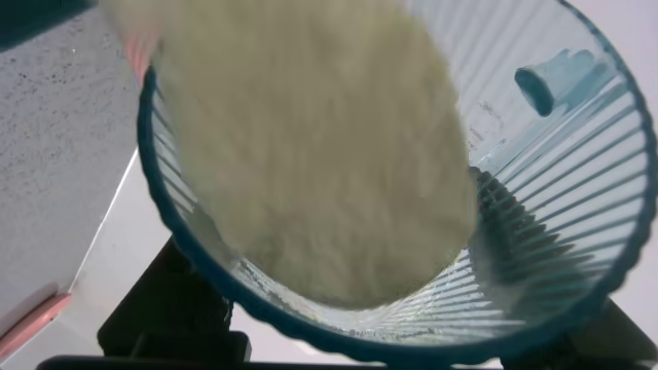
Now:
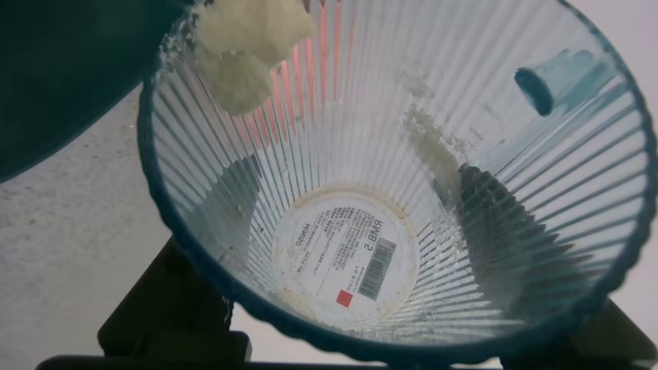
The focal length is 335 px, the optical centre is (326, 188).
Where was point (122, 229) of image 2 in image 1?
[46, 164]
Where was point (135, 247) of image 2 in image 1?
[58, 186]
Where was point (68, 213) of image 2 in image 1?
out of view
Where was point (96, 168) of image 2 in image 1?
[21, 88]
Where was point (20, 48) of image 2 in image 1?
out of view
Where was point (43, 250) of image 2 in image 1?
out of view
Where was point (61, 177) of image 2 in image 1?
out of view
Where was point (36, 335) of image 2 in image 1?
out of view
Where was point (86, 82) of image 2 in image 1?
out of view
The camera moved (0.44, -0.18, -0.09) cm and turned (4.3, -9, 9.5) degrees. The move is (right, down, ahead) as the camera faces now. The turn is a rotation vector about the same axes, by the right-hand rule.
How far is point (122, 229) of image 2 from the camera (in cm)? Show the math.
Match in image 1: (46, 164)
Lens distortion: small
With the camera's turn undone = (46, 164) rotated by (-4.3, 9, -9.5) degrees = (127, 228)
Disparity in x = 127 - 122 = 5 px, too small to triangulate
Depth ≈ 36.9 cm
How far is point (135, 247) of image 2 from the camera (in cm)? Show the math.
Match in image 1: (58, 186)
Lens distortion: small
With the camera's turn undone = (58, 186) rotated by (-4.3, 9, -9.5) degrees = (139, 246)
Disparity in x = 139 - 135 = 4 px, too small to triangulate
Depth ≈ 42.9 cm
